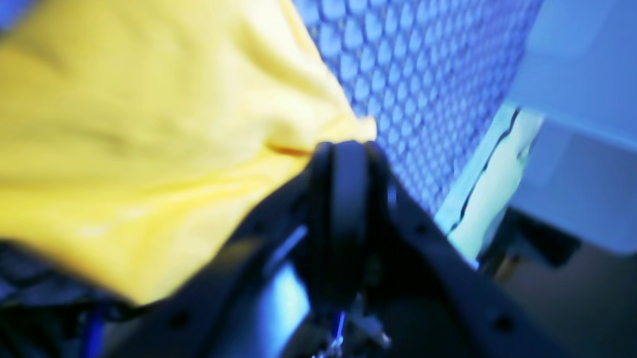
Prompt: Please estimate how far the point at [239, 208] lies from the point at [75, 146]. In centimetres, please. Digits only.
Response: 9.9

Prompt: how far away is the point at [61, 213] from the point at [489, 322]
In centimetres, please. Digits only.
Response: 17.5

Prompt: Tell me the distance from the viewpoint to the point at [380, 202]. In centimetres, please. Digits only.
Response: 9.5

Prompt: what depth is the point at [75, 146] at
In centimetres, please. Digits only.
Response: 16.6

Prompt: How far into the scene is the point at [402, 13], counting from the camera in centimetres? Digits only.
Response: 36.1

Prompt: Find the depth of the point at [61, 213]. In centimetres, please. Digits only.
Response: 17.5

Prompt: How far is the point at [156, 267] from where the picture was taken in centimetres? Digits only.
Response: 21.0

